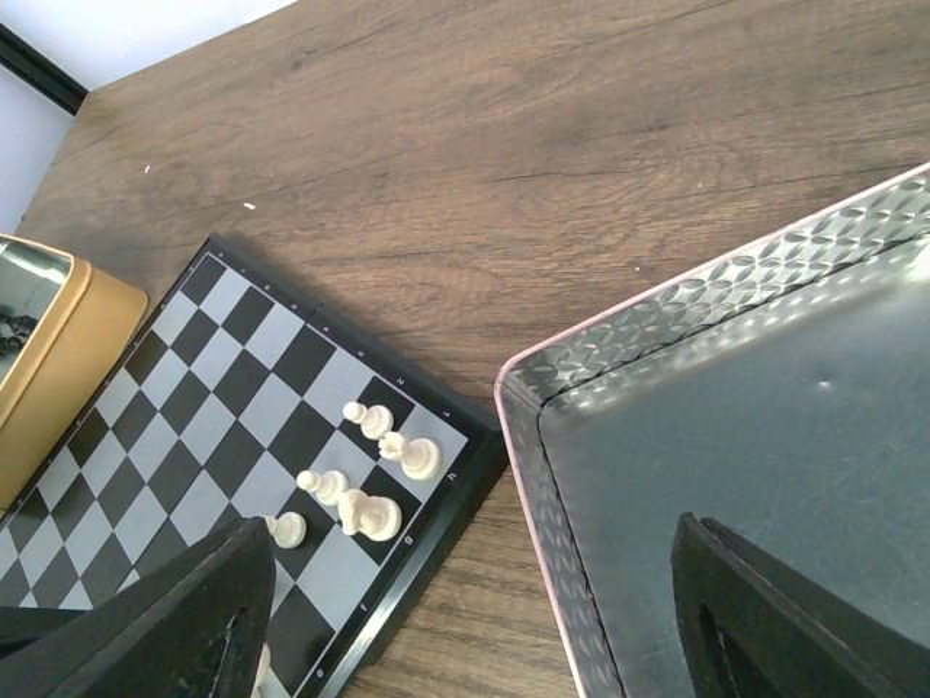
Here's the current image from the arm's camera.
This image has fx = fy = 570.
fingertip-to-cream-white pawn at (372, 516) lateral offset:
left 1.5 in
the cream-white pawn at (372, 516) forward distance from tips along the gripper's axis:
4.2 in
